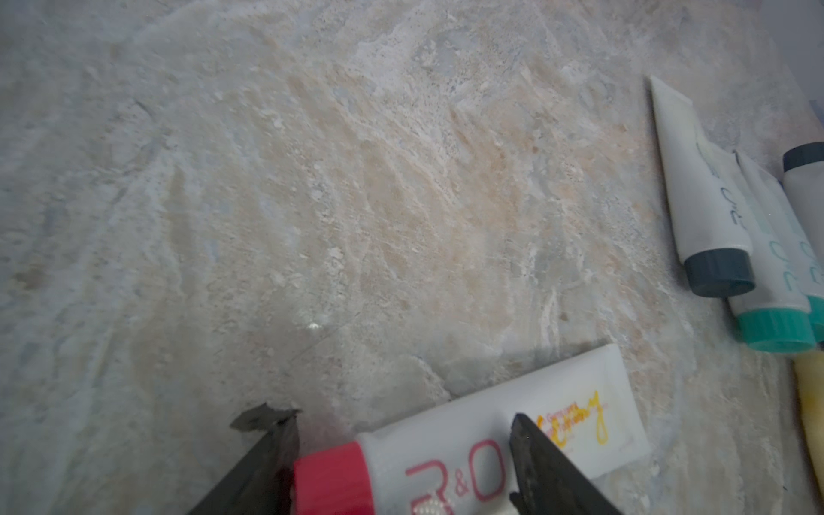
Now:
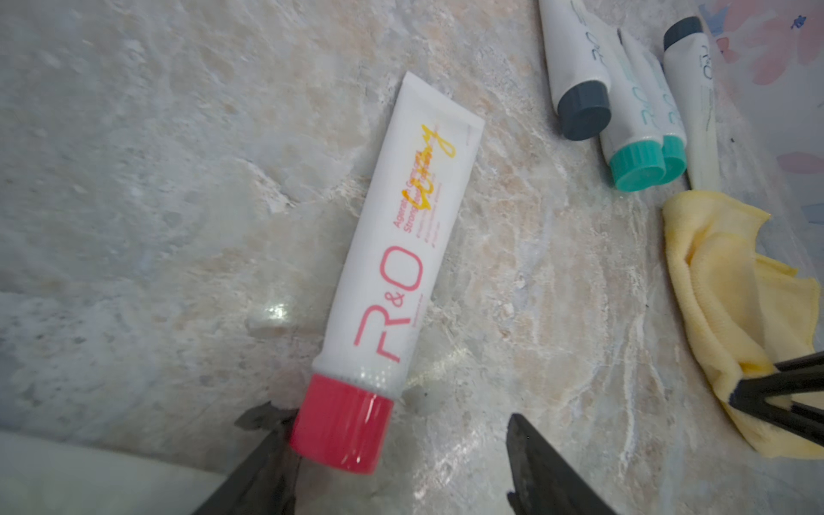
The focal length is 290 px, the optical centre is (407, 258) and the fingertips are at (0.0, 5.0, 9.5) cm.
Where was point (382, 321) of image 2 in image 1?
out of view
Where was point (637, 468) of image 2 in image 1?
out of view
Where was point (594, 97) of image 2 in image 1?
[736, 268]
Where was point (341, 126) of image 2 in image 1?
[491, 308]
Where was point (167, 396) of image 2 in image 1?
out of view
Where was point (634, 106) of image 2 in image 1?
[774, 266]
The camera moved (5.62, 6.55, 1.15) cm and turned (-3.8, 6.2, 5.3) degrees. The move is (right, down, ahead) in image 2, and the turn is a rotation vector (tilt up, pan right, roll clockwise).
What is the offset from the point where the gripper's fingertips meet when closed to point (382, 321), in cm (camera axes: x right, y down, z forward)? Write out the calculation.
Match in image 1: out of view, so can't triangulate
Depth by eye ≈ 10.1 cm
Right of the camera ≈ -0.9 cm
Down from the camera ≈ 2.0 cm
From the fingertips = (right, down, depth) − fingertips = (-0.9, 2.0, 10.1) − (0.0, 5.0, 9.5) = (-0.9, -3.0, 0.6) cm
Between the fingers? no
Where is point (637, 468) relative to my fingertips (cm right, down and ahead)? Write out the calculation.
Match in image 1: out of view, so can't triangulate
Depth by eye ≈ 15.4 cm
Right of the camera ≈ 12.3 cm
Down from the camera ≈ 10.5 cm
From the fingertips = (right, down, depth) − fingertips = (12.3, 10.5, 15.4) − (0.0, 5.0, 9.5) = (12.3, 5.5, 5.9) cm
Between the fingers? no
